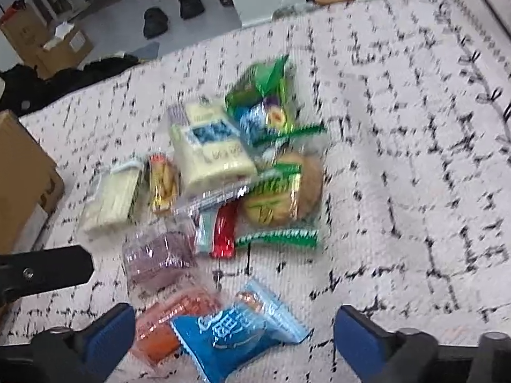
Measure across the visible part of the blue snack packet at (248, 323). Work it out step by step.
Actual size ≈ 5.4 cm
Opposite edges: (190, 355), (284, 304)
Size in the image = √((284 - 190)² + (355 - 304)²) = 107 px
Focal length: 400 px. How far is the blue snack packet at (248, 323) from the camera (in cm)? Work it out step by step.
Distance = focal length × actual size / size in the image = 400 × 5.4 / 107 = 20.2 cm
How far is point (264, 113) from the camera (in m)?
0.27
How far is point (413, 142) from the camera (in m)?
0.24
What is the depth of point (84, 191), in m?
0.35
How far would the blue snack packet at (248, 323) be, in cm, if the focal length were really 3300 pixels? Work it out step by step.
Distance = focal length × actual size / size in the image = 3300 × 5.4 / 107 = 166.5 cm
